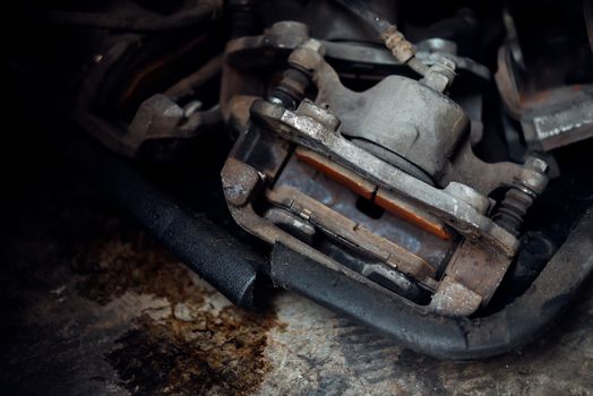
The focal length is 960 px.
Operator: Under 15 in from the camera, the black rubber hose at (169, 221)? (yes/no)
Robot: No
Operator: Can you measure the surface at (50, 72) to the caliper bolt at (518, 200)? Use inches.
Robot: Around 14.2 in
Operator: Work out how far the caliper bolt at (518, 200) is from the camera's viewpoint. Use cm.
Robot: Around 63.9 cm
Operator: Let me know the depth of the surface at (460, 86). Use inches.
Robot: Around 28.0 in
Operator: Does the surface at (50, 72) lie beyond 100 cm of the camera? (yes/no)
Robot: No
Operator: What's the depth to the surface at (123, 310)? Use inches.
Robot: Around 26.8 in
